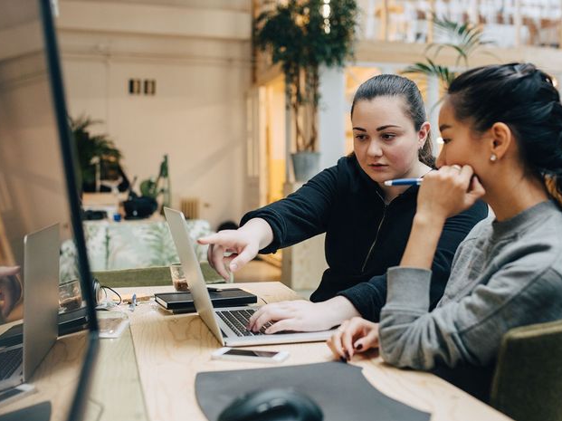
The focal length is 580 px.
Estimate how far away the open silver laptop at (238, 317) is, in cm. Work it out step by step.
Edges: (163, 212), (326, 340)
Real size parallel to the image plane ≈ 43.8 cm
Size in the image = √((326 - 163)² + (340 - 212)²) = 207 px
Depth = focal length × real size / size in the image = 580 × 43.8 / 207 = 122.7 cm
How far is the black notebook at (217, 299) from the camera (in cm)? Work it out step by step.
Edges: (160, 305), (255, 295)
Real size parallel to the image plane ≈ 26.0 cm
Size in the image = √((255 - 160)² + (305 - 295)²) = 96 px
Depth = focal length × real size / size in the image = 580 × 26.0 / 96 = 157.1 cm
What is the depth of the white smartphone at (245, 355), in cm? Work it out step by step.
Edges: (212, 353), (286, 358)
Real size parallel to the image plane ≈ 13.6 cm
Size in the image = √((286 - 212)² + (358 - 353)²) = 74 px
Depth = focal length × real size / size in the image = 580 × 13.6 / 74 = 106.6 cm
